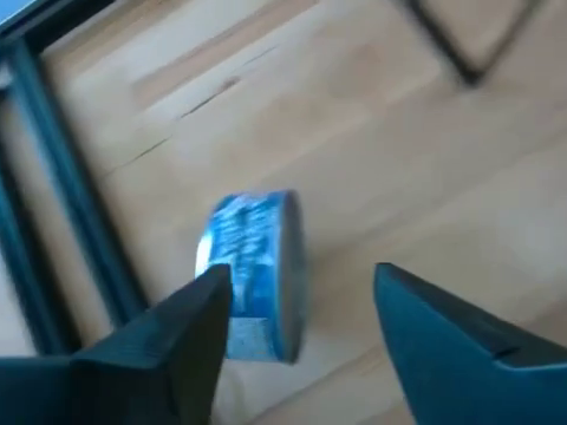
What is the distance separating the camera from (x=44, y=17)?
0.281 m

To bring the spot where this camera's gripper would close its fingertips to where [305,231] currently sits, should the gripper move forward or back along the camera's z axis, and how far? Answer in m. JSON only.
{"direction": "forward", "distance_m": 0.131}

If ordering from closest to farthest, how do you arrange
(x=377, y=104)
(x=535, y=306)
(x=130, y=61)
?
(x=535, y=306)
(x=377, y=104)
(x=130, y=61)

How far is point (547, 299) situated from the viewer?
21.5 cm

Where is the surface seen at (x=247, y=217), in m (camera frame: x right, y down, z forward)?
(-0.014, 0.002, 0.149)

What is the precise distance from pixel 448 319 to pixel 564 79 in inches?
9.19

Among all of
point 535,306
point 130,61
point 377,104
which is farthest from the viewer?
point 130,61

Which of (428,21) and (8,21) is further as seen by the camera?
(8,21)

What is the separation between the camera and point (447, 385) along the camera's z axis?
7.2 cm

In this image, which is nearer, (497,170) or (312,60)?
(497,170)

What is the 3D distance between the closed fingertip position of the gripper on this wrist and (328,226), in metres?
0.132

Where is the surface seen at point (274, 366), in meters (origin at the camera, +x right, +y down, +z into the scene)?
(-0.006, 0.093, 0.231)

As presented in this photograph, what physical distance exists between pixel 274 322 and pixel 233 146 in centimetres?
14.5

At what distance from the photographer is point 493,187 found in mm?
229

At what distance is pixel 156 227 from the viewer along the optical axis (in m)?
0.256

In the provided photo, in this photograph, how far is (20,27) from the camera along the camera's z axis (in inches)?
11.14

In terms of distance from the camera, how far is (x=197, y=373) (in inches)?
2.84

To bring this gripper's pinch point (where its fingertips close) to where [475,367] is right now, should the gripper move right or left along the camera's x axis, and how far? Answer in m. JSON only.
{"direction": "right", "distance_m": 0.025}

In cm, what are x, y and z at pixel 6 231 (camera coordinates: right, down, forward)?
(-19.2, 1.4, 25.7)

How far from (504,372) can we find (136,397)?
0.170ft

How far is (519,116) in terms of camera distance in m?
0.233

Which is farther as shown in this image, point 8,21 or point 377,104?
point 8,21

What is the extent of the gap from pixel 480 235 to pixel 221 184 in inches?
6.37

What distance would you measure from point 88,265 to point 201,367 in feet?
0.679

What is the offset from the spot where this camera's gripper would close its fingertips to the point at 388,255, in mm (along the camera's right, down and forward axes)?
(55, 6, 122)

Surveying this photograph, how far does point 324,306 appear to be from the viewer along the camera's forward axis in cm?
23.2

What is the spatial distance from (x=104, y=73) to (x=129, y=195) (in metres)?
0.098
